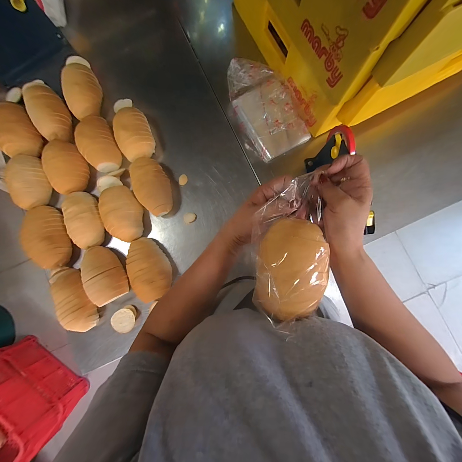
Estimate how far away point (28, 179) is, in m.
0.47
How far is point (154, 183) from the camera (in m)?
0.46
